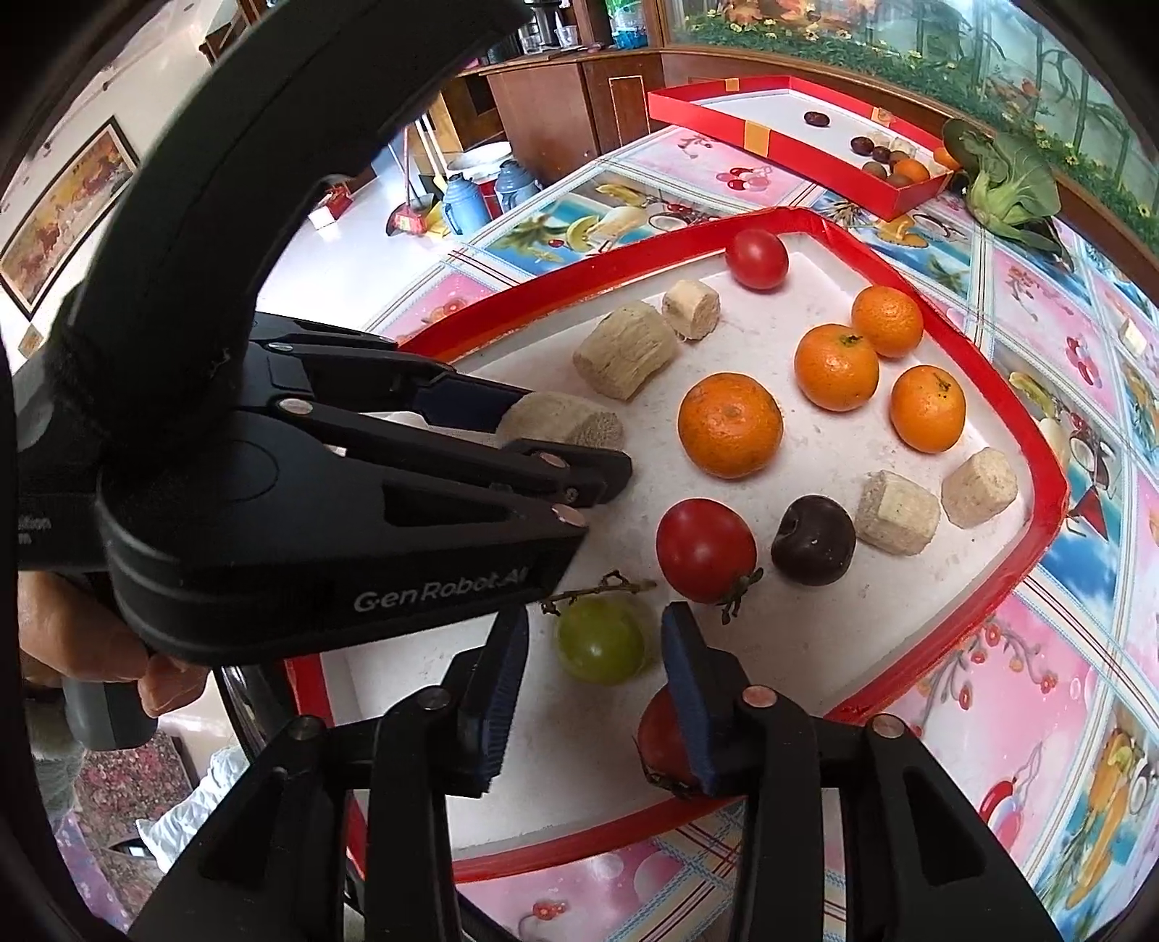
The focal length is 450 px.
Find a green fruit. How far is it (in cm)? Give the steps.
Location: (597, 632)
Edge pixels: (555, 641), (644, 641)
Apparent size = 644 - 555 = 89 px
Physical size ≈ 2.5 cm
Distance = focal length * physical size / apparent size = 450 * 2.5 / 89 = 12.6 cm
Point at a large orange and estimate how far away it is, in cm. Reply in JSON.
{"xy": [730, 427], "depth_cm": 13.4}
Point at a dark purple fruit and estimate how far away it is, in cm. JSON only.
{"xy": [815, 541], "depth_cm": 12.0}
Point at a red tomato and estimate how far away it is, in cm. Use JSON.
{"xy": [758, 259], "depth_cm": 17.9}
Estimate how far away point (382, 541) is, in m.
0.056
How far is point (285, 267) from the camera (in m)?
2.073
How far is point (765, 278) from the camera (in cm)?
18.3
